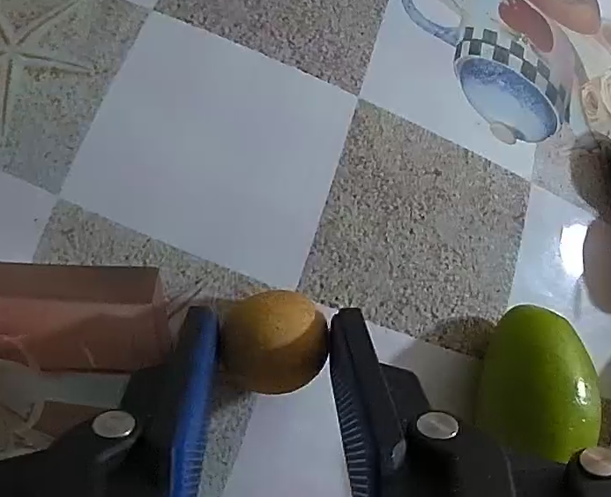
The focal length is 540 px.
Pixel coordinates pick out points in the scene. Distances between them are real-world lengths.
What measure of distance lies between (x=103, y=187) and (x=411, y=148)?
3.53 inches

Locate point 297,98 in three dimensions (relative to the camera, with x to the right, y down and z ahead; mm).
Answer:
(-2, -43, 151)

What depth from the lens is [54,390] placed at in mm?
122

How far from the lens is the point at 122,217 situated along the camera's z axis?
13.3 centimetres

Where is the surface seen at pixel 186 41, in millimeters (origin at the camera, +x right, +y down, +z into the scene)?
(-34, -59, 144)

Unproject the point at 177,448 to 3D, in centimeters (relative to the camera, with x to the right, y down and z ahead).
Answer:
(-1.9, 3.1, 7.8)

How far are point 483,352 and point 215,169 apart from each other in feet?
0.31

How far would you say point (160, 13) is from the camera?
0.468 feet

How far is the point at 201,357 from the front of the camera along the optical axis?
0.10 metres

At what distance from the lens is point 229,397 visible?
134mm

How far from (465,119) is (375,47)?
0.04 metres

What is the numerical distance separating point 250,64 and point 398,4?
5.8 cm

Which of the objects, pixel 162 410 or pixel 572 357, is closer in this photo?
pixel 162 410

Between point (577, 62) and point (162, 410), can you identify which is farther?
point (577, 62)

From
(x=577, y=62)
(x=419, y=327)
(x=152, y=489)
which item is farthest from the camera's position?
(x=577, y=62)

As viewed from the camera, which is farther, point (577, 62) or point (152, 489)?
point (577, 62)

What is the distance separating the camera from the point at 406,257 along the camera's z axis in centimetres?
15.4

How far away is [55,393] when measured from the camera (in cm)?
12.1

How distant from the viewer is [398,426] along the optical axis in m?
0.09

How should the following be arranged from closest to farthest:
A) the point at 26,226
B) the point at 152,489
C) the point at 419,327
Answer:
the point at 152,489 → the point at 26,226 → the point at 419,327

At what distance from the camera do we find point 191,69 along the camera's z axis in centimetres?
14.3

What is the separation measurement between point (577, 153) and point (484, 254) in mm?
60

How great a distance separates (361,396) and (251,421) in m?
0.05
